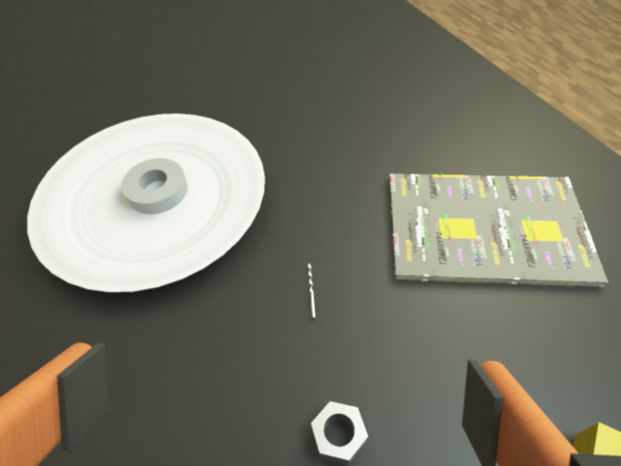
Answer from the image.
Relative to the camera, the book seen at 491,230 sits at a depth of 0.465 meters.
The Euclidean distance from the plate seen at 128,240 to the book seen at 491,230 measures 0.383 meters.
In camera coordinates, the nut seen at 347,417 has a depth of 0.355 meters.
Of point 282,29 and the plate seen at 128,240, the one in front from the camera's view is the plate seen at 128,240.
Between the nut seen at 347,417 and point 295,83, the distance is 0.463 meters.
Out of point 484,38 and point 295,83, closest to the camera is point 295,83.
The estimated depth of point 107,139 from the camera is 0.558 meters.
